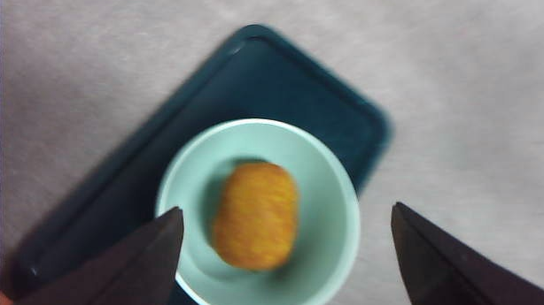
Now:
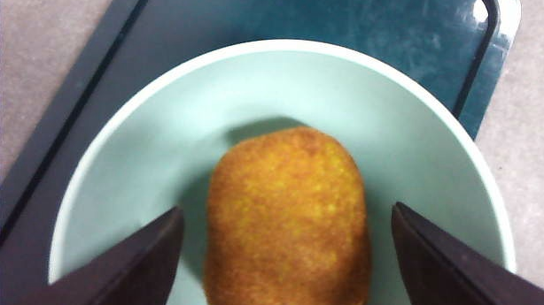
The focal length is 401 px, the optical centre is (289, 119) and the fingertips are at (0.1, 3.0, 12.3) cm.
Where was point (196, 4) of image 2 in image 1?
[228, 97]
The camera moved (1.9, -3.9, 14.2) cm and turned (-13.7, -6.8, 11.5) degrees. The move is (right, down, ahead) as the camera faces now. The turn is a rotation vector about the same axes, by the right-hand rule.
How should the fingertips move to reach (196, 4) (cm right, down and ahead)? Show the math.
Same point in image 1: (228, 97)
Lens distortion: small
Corrected for the turn = (228, 97) rotated by (13.7, 6.8, -11.5) degrees = (261, 7)
Disparity in x = 261 − 196 = 65 px
Pixels from centre = 261 − 289 = -28 px
Depth = (focal length × move right − pixels from centre × move ahead) / disparity = (401 × 1.9 − (-28) × 14.2) / 65 = (761.9 − (-397.6)) / 65 = 1159.5 / 65 = 17.8 cm
Right of the camera = (x − centre x) × depth / focal length = (196 − 289) × 17.8 / 401 = -4.1 cm
Down from the camera = (y − centre y) × depth / focal length = (4 − 119) × 17.8 / 401 = -5.1 cm
Offset = (right, down, depth) − fingertips = (-4.1, -5.1, 17.8) − (0.1, 3.0, 12.3) = (-4.2, -8.1, 5.5) cm
Between the fingers? no
